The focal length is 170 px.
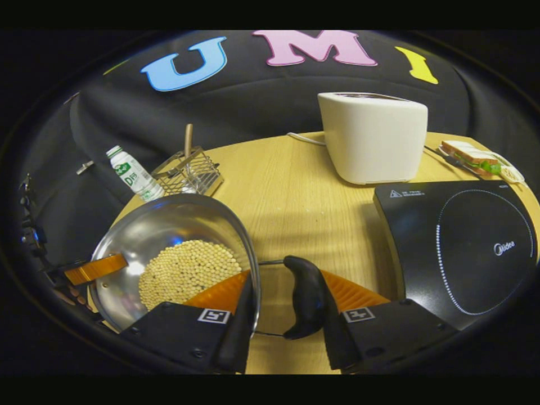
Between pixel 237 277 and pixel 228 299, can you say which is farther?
pixel 237 277

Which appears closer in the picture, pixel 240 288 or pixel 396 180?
pixel 240 288

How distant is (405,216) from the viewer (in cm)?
12.8

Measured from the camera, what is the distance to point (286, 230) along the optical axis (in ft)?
0.715

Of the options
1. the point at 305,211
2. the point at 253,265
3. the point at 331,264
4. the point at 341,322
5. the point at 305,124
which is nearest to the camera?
the point at 341,322

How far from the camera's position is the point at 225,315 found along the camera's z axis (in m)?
0.063

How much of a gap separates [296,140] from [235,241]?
389 mm

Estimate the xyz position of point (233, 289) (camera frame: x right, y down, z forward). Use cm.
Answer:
(-2.7, 6.8, 10.2)

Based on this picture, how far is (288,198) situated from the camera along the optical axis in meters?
0.262

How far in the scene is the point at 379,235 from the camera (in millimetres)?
170

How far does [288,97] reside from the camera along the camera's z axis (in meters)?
0.449

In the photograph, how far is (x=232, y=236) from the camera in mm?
176

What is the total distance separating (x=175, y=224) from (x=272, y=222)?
14.1 cm

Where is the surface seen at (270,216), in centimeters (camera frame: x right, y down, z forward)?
(0.1, 2.2, 24.4)

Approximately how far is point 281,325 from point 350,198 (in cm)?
21.1

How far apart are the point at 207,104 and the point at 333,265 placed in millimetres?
626

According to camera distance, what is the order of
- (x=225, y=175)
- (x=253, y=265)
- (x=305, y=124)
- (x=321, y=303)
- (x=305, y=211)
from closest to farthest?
1. (x=321, y=303)
2. (x=253, y=265)
3. (x=305, y=211)
4. (x=225, y=175)
5. (x=305, y=124)

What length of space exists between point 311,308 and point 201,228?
17.1cm

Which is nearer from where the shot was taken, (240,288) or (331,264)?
(240,288)

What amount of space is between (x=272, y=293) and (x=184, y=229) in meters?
0.151

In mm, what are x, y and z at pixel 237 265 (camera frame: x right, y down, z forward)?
(-37, 79, 176)

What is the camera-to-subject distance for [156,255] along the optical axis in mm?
206

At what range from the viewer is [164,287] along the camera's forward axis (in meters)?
0.166
